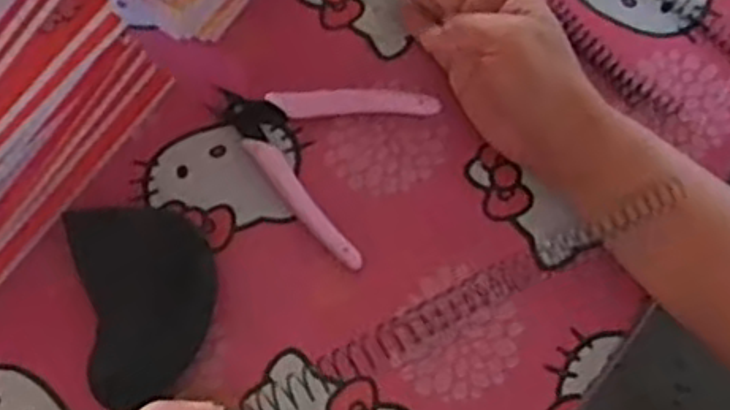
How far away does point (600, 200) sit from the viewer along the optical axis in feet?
1.52

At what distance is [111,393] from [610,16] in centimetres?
33.6

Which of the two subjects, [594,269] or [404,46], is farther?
[404,46]

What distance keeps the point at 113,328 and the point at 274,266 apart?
0.09 meters

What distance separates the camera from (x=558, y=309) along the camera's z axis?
1.578 ft

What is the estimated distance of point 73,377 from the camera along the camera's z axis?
477 millimetres

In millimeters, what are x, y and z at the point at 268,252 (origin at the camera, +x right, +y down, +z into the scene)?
(-50, 24, 499)

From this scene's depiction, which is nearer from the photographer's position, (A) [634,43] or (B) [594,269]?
(B) [594,269]

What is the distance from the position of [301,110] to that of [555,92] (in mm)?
141

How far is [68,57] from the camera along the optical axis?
0.47 meters

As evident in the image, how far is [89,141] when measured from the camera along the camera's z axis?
0.52 m

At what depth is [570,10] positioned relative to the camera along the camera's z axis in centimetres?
54.4

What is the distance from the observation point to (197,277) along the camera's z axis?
1.558ft

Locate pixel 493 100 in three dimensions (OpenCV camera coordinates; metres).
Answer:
(0.062, -0.051, 0.472)

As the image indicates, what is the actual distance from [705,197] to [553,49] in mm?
99

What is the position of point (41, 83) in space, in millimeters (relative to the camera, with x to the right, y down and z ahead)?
(-154, -58, 464)

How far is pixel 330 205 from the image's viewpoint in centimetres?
51.0

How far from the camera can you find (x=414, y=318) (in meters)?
0.48

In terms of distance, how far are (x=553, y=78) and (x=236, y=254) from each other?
7.17 inches

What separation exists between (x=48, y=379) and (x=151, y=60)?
0.587 feet
